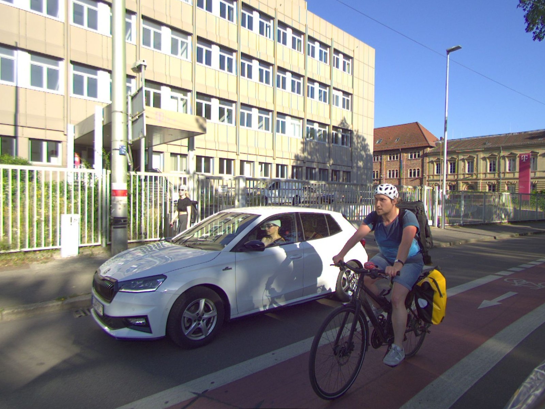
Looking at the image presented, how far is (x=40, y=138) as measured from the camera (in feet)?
71.6

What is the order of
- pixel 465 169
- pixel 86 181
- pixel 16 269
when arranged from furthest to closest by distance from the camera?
1. pixel 465 169
2. pixel 86 181
3. pixel 16 269

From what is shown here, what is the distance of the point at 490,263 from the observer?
8.07 meters

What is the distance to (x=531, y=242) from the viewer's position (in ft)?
40.6

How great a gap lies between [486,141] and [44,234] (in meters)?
67.5

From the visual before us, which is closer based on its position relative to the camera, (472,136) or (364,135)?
(364,135)

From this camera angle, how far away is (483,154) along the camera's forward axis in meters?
58.1

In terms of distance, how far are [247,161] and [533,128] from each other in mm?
52327

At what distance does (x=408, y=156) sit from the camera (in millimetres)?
68118

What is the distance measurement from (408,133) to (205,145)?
5418 centimetres

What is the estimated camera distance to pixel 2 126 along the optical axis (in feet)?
66.5

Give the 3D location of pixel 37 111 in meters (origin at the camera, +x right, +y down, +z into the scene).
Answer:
(-14.92, -5.70, 21.50)

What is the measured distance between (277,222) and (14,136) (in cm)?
2314

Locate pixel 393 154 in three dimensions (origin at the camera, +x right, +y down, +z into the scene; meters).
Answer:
(27.18, -10.71, 75.39)

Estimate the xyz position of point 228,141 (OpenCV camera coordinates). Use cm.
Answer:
(-408, -564, 3122)

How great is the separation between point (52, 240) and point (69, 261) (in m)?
1.60

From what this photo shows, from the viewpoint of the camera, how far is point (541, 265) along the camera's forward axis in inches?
309

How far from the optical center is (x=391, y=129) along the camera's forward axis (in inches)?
3008

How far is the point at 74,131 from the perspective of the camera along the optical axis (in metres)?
21.0

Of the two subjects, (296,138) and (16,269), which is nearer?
(16,269)

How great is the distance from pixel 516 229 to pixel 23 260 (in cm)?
2012

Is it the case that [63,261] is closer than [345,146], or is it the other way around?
[63,261]

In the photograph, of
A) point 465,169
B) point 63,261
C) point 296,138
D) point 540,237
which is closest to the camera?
point 63,261
